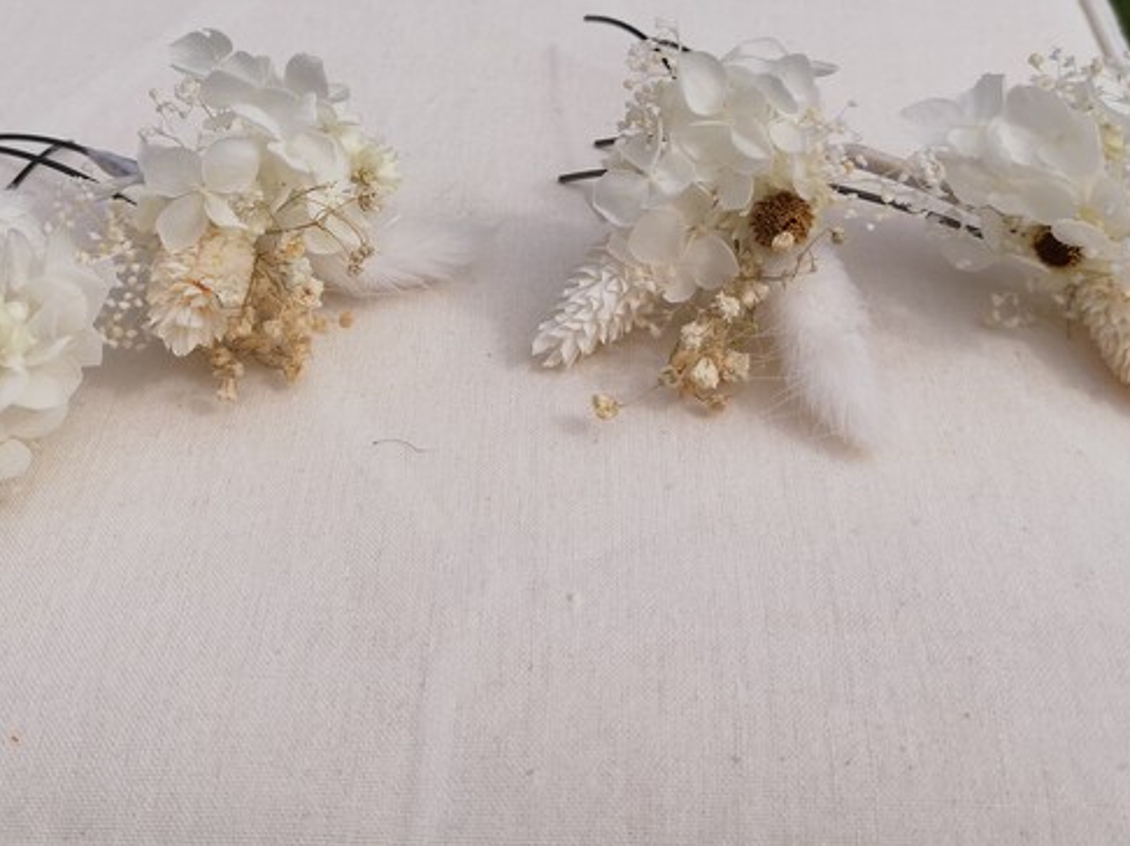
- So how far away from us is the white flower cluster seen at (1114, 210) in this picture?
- ~0.339 m
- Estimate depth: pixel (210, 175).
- ~0.349 m
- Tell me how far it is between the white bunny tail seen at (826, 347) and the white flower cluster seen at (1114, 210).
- ~0.055 m
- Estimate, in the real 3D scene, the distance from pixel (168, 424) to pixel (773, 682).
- ~0.118 m
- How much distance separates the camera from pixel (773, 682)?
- ~0.307 m
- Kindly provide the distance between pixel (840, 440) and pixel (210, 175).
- ~0.120 m
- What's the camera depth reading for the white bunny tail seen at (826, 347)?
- ~0.344 m
